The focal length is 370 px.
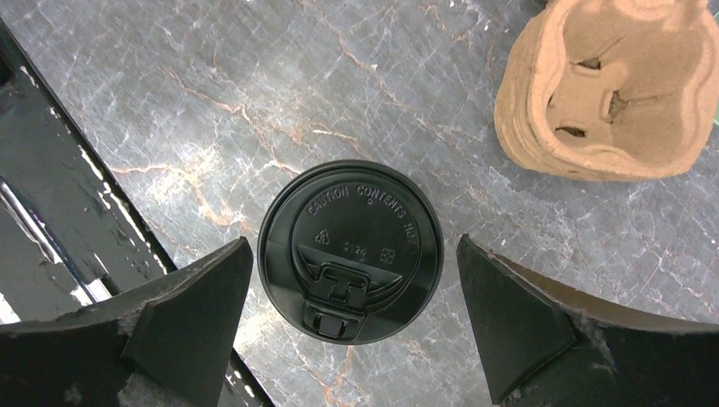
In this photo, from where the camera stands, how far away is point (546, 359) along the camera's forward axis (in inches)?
3.18

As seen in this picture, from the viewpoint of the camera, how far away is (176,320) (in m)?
0.089

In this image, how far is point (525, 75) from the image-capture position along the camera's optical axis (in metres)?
0.207

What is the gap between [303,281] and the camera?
0.168 meters

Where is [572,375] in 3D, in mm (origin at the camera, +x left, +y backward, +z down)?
(-42, -71, 33)

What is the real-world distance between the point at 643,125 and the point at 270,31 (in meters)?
0.259

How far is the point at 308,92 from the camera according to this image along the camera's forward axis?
10.90 inches

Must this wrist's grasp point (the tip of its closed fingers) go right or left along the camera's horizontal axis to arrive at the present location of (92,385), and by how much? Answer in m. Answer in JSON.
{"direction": "left", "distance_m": 0.043}

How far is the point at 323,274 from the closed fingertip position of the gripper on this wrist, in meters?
0.027

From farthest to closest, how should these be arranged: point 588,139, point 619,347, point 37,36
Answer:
1. point 37,36
2. point 588,139
3. point 619,347

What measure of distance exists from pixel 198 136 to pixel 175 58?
6.1 centimetres

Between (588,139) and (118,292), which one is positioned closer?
(588,139)

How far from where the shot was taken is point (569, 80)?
9.42 inches

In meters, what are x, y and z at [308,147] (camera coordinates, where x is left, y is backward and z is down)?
(0.038, -0.280, -0.044)

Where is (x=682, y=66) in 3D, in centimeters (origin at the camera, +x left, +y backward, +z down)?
(-18.7, -21.0, -8.0)

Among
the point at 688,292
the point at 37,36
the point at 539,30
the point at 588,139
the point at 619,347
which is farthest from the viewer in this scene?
the point at 688,292

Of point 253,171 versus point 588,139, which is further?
point 253,171

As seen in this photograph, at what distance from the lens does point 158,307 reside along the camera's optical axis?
0.266 ft

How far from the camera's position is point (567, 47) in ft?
0.766

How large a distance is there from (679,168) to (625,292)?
136 mm

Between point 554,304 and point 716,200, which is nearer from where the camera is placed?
point 554,304

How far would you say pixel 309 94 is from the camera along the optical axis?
27.7 centimetres

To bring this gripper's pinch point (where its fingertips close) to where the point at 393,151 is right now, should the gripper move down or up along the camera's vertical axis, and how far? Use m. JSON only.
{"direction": "up", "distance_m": 0.058}

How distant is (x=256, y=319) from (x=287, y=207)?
0.524ft

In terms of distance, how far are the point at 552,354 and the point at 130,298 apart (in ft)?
0.317

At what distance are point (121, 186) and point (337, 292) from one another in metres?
0.212

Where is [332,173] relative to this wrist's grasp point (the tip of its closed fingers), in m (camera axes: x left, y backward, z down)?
(0.010, -0.017, -0.031)
